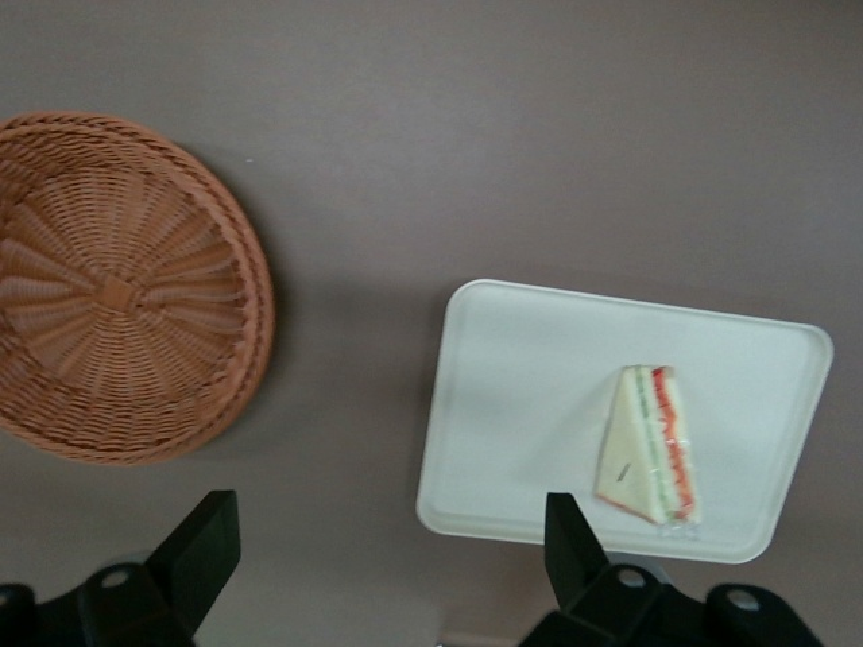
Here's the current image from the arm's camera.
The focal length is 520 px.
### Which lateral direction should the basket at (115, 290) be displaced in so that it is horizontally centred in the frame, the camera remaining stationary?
right

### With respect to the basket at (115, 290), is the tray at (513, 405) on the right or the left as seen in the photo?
right

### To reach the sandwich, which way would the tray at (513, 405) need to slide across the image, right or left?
right

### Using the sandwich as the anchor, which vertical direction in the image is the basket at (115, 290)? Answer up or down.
up

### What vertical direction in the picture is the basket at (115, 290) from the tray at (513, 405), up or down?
up

